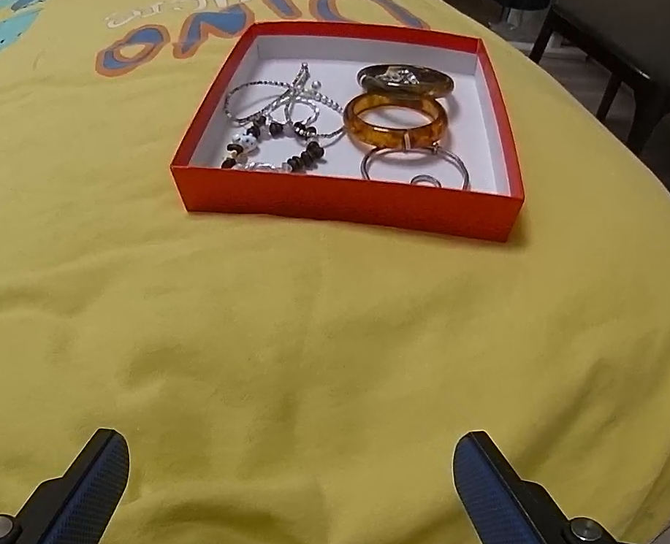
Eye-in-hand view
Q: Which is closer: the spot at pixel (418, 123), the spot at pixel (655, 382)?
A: spot at pixel (655, 382)
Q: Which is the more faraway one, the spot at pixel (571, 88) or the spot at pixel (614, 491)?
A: spot at pixel (571, 88)
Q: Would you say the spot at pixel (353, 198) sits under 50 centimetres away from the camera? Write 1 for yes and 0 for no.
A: 1
